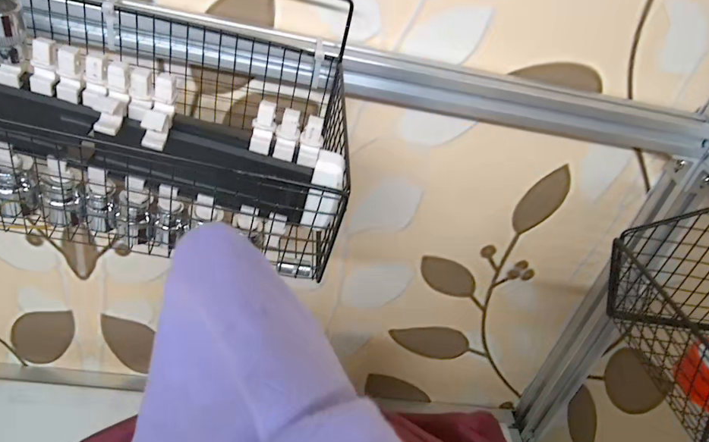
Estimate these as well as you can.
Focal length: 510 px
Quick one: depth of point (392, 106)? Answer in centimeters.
Looking through the camera, point (392, 106) is about 46.5 cm away.
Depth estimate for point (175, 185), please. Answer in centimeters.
In camera coordinates, point (175, 185) has a depth of 31.7 cm.
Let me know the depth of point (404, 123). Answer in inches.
The distance between the lens and point (404, 123) is 18.8 in.
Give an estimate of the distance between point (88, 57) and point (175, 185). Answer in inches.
Between point (88, 57) and point (175, 185), the distance is 3.3 in.
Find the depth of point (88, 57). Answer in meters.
Point (88, 57) is at a depth of 0.288 m.
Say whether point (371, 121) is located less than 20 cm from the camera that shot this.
No.
